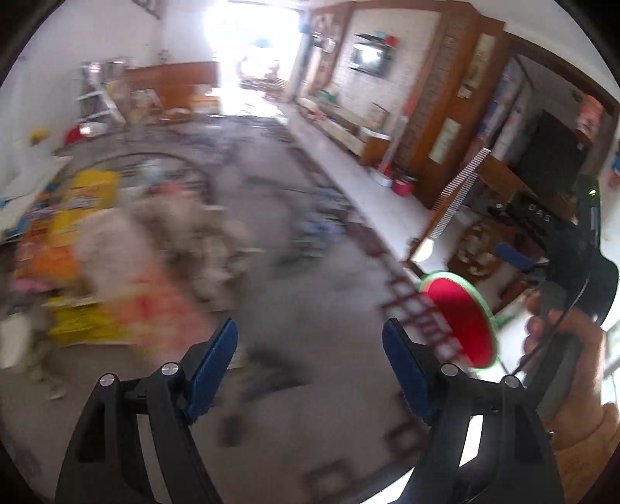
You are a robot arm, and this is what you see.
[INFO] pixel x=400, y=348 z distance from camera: 9 centimetres
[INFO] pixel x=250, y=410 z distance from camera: 16 centimetres
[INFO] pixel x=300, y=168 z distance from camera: 45 centimetres
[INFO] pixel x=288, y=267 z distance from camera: 27 centimetres
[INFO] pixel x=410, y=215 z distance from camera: 198 centimetres
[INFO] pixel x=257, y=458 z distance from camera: 13 centimetres
